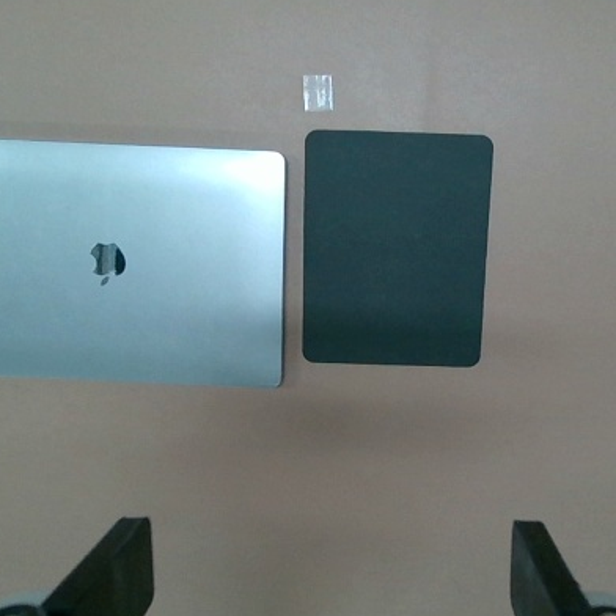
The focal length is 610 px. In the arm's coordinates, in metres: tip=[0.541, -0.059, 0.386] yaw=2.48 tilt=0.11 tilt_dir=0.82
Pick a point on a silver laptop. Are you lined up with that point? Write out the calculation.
Silver laptop: at (99, 261)
Spot straight below the gripper: (364, 285)
Gap right in the image ≈ -0.233 m
Gap up in the image ≈ 0.027 m
Image right, in the arm's axes = (cos(yaw), sin(yaw)) = (cos(2.48), sin(2.48)) = (-0.789, 0.614)
Image up, in the arm's axes = (-sin(yaw), cos(yaw)) = (-0.614, -0.789)
Move = gap right × image right + gap up × image up = -0.233 × (-0.789, 0.614) + 0.027 × (-0.614, -0.789) = (0.167, -0.164) m
Target = tip + move = (0.541, -0.059) + (0.167, -0.164) = (0.708, -0.223) m
Distance to move = √(0.167² + (-0.164)²) = 0.234 m
Lined up (within 0.02 m)? 0.234 ≥ 0.02, so no
